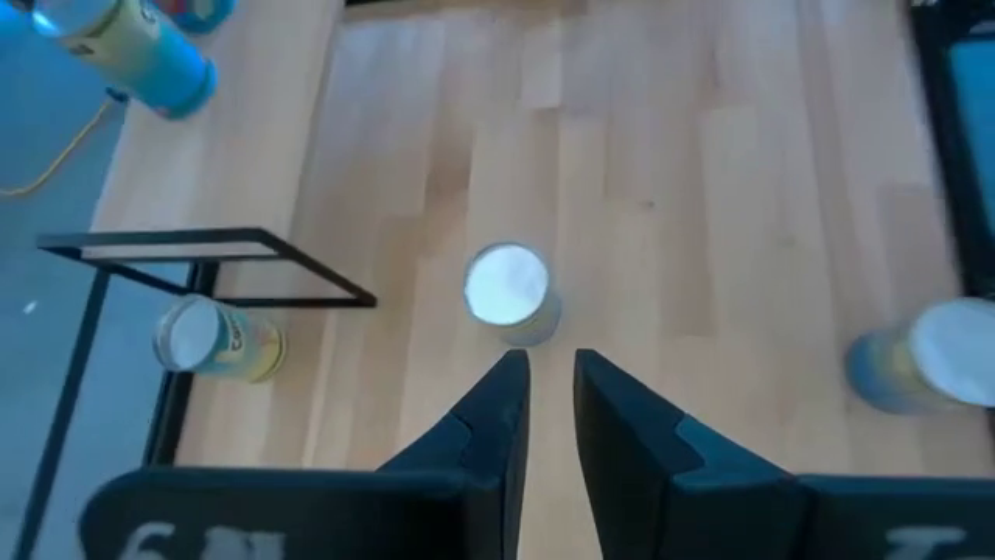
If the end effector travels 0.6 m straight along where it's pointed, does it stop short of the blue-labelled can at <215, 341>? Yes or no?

No

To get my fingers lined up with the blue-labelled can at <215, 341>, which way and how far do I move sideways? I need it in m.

0.257 m to the left

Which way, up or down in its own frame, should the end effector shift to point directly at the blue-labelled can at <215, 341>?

Down

